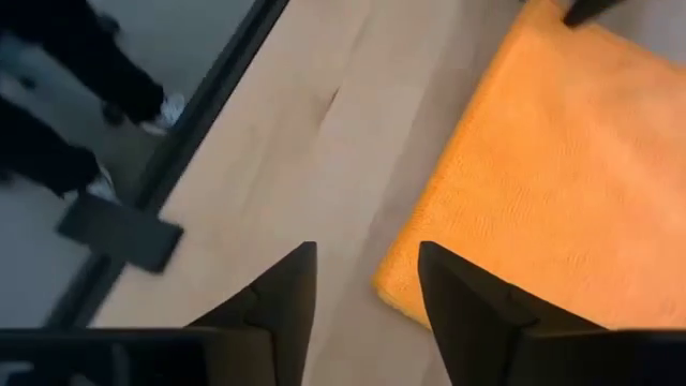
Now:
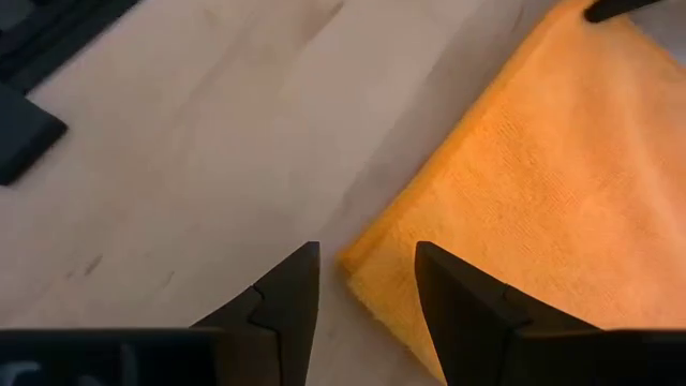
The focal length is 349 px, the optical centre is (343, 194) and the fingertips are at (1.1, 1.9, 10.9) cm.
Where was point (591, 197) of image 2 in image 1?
[567, 188]
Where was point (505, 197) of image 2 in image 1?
[490, 205]
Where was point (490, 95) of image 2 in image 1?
[461, 129]
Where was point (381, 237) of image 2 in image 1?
[397, 258]
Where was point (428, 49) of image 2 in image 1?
[407, 106]
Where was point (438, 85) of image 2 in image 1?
[420, 131]
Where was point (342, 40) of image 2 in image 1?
[342, 118]
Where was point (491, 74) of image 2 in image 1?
[461, 109]
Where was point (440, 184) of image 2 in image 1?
[433, 209]
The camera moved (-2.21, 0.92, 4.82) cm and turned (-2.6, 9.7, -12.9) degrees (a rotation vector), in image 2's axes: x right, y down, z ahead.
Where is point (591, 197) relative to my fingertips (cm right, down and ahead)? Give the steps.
Match in image 1: (567, 188)
Lens distortion: small
With the camera's turn undone = (567, 188) rotated by (2.6, -9.7, 12.9) degrees = (489, 213)
Shift in x = 489 - 591 = -102 px
Pixels from centre = 489 - 343 = 146 px
Depth = (focal length × move right - pixels from centre × move ahead) / shift = (349 × (-2.21) - 146 × 4.82) / (-102) = (-771.29 - 703.72) / (-102) = -1475.01 / (-102) = 14.5 cm
Right of the camera = (x - centre x) × depth / focal length = (591 - 343) × 14.5 / 349 = 10.3 cm
Down from the camera = (y - centre y) × depth / focal length = (197 - 194) × 14.5 / 349 = 0.1 cm
Offset = (right, down, depth) - fingertips = (10.3, 0.1, 14.5) - (1.1, 1.9, 10.9) = (9.2, -1.8, 3.6) cm
Between the fingers? no
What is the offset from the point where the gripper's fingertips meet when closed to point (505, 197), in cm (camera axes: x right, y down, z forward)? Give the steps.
Match in image 1: (490, 205)
Lens distortion: small
With the camera's turn undone = (490, 205) rotated by (2.6, -9.7, 12.9) degrees = (421, 213)
Shift in x = 421 - 505 = -84 px
Pixels from centre = 421 - 343 = 78 px
Depth = (focal length × move right - pixels from centre × move ahead) / shift = (349 × (-2.21) - 78 × 4.82) / (-84) = (-771.29 - 375.96) / (-84) = -1147.25 / (-84) = 13.7 cm
Right of the camera = (x - centre x) × depth / focal length = (505 - 343) × 13.7 / 349 = 6.4 cm
Down from the camera = (y - centre y) × depth / focal length = (197 - 194) × 13.7 / 349 = 0.1 cm
Offset = (right, down, depth) - fingertips = (6.4, 0.1, 13.7) - (1.1, 1.9, 10.9) = (5.3, -1.8, 2.8) cm
Between the fingers? no
